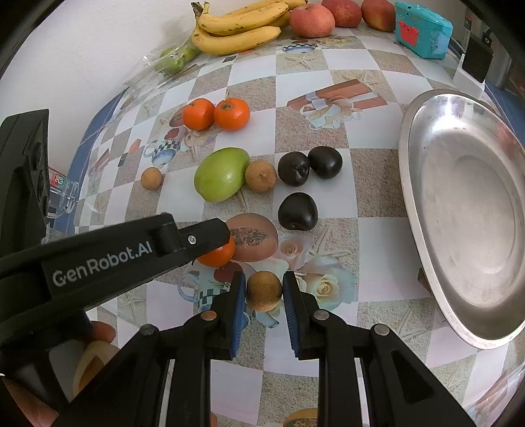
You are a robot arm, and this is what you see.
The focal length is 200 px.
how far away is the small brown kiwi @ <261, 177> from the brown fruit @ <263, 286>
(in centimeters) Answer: 7.9 centimeters
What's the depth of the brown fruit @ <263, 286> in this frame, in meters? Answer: 0.116 meters
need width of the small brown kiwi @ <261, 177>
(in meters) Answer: 0.024 meters
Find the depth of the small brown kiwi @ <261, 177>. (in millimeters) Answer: 148 millimeters
